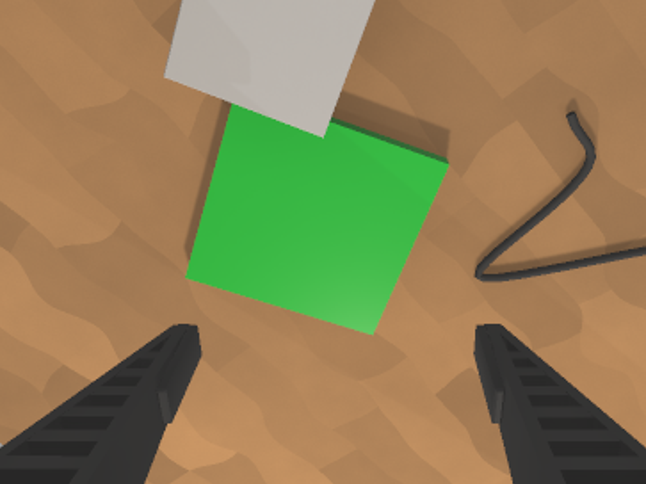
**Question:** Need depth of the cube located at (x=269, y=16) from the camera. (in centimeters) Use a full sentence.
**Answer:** The cube located at (x=269, y=16) sits 16.3 centimeters from the camera.

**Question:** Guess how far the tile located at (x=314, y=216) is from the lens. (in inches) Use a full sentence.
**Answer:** From the viewpoint of this photo, the tile located at (x=314, y=216) is 9.2 inches away.

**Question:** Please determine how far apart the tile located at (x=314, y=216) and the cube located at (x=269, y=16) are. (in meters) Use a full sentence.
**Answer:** The distance of the tile located at (x=314, y=216) from the cube located at (x=269, y=16) is about 0.090 meters.

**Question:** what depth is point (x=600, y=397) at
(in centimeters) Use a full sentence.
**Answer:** Looking through the camera, point (x=600, y=397) is about 27.6 centimeters away.

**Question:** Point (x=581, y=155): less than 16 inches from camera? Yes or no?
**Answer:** yes

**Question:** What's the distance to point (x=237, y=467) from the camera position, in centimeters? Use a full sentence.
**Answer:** Point (x=237, y=467) has a depth from the camera of 31.1 centimeters.

